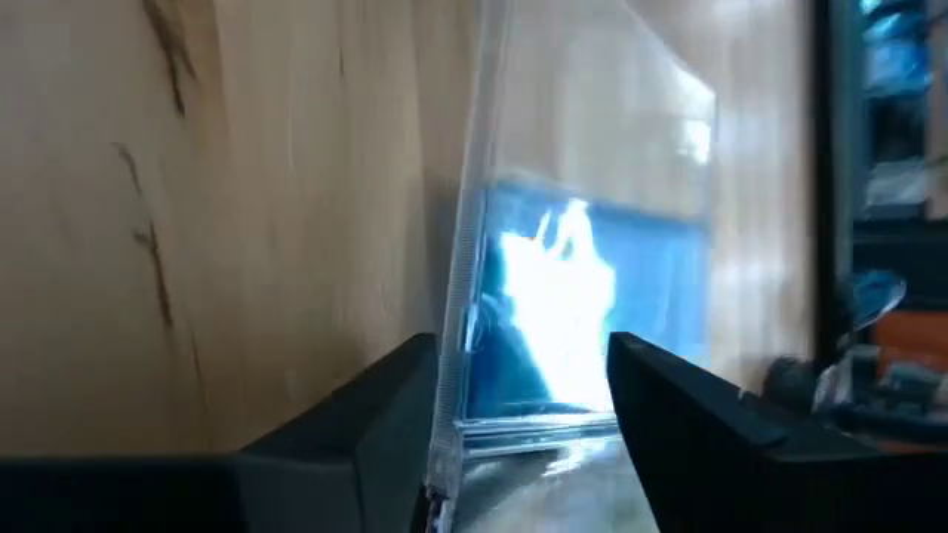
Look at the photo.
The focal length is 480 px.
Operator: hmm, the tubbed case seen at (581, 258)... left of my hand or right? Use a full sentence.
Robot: To reach the tubbed case, the hand has to go right.
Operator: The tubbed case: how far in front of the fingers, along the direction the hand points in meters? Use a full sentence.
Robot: Projected onto the approach axis, the distance from the fingertips to the tubbed case comes to 0.056 m.
